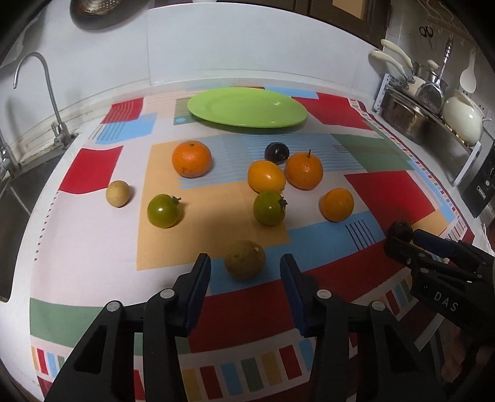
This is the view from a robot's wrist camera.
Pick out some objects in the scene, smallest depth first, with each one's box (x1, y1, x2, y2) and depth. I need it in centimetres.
1. small beige round fruit: [224, 240, 266, 280]; 11.6 cm
2. green tomato: [147, 194, 181, 228]; 13.9 cm
3. green tomato: [253, 190, 287, 226]; 14.7 cm
4. small beige round fruit: [106, 180, 131, 207]; 15.0 cm
5. orange fruit: [321, 188, 354, 222]; 15.4 cm
6. orange fruit: [248, 160, 286, 193]; 16.7 cm
7. orange fruit: [172, 140, 213, 178]; 17.3 cm
8. orange fruit: [285, 150, 323, 190]; 17.5 cm
9. green oval plate: [188, 87, 308, 128]; 32.4 cm

